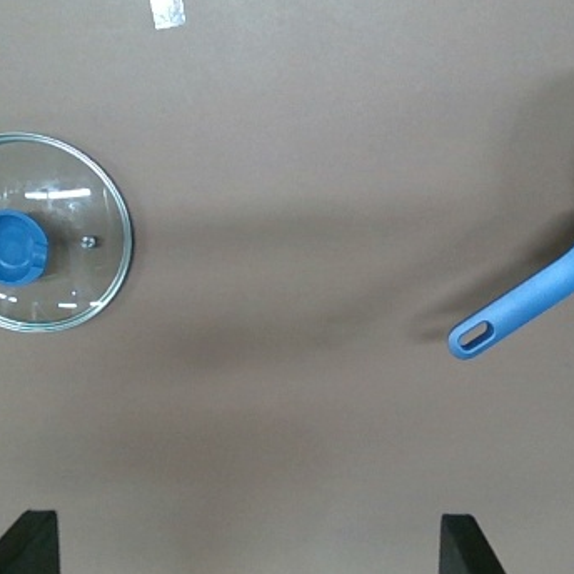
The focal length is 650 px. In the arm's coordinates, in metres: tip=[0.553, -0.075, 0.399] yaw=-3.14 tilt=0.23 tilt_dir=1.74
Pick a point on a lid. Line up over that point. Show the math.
Lid: at (27, 219)
Spot straight below the gripper: (261, 207)
Offset right in the image ≈ -0.178 m
Offset up in the image ≈ 0.006 m
Image right, in the arm's axes = (cos(yaw), sin(yaw)) = (cos(-3.14), sin(-3.14)) = (-1.000, -0.002)
Image up, in the arm's axes = (-sin(yaw), cos(yaw)) = (0.002, -1.000)
Move = offset right * image right + offset up * image up = -0.178 * (-1.000, -0.002) + 0.006 * (0.002, -1.000) = (0.178, -0.006) m
Goal = tip + move = (0.553, -0.075) + (0.178, -0.006) = (0.731, -0.081) m
Length of the move = sqrt(0.178^2 + (-0.006)^2) = 0.178 m
Lined up to begin with (within 0.02 m)? 0.178 >= 0.02, so no
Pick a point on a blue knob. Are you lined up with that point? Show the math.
Blue knob: at (9, 256)
Spot straight below the gripper: (261, 207)
Offset right in the image ≈ -0.199 m
Offset up in the image ≈ -0.025 m
Image right, in the arm's axes = (cos(yaw), sin(yaw)) = (cos(-3.14), sin(-3.14)) = (-1.000, -0.002)
Image up, in the arm's axes = (-sin(yaw), cos(yaw)) = (0.002, -1.000)
Move = offset right * image right + offset up * image up = -0.199 * (-1.000, -0.002) + (-0.025) * (0.002, -1.000) = (0.199, 0.025) m
Goal = tip + move = (0.553, -0.075) + (0.199, 0.025) = (0.752, -0.050) m
Length of the move = sqrt(0.199^2 + 0.025^2) = 0.201 m
Lined up (within 0.02 m)? 0.201 >= 0.02, so no
